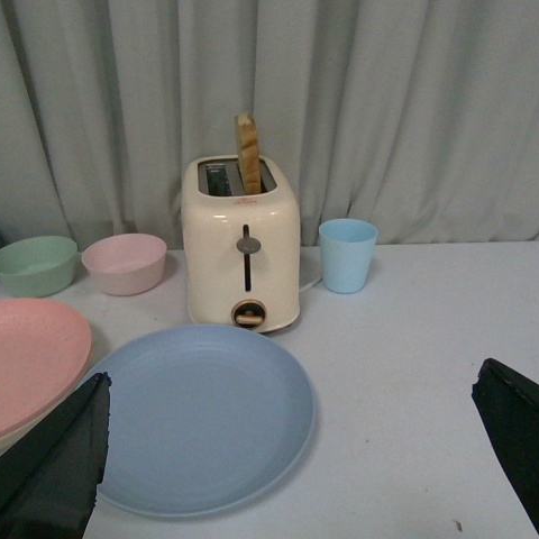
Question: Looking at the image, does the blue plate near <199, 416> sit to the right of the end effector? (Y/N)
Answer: N

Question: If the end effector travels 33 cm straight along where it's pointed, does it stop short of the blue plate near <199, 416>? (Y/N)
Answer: N

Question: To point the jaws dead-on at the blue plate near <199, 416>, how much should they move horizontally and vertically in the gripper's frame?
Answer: 4.7 cm left, 26.1 cm down

